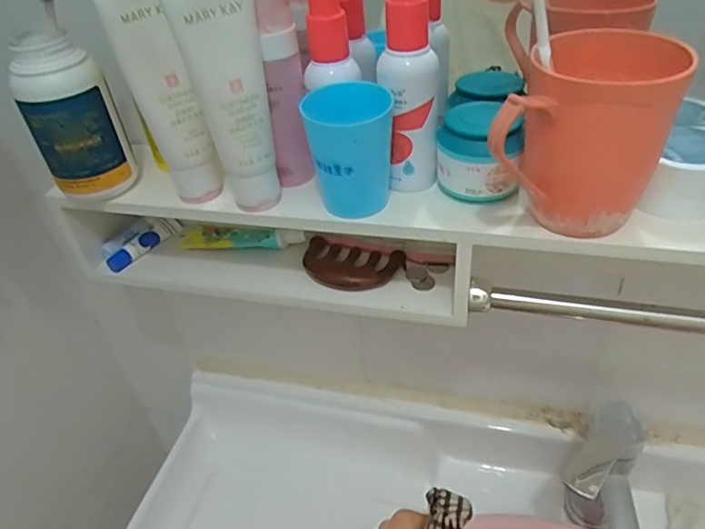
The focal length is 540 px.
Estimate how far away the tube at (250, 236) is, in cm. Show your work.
Endpoints: (180, 236), (305, 240)
Real size ≈ 12.2 cm
Size in pixels = √((305 - 180)² + (240 - 236)²) = 125 px
Distance from the camera = focal length · real size / size in pixels = 540 · 12.2 / 125 = 52.7 cm
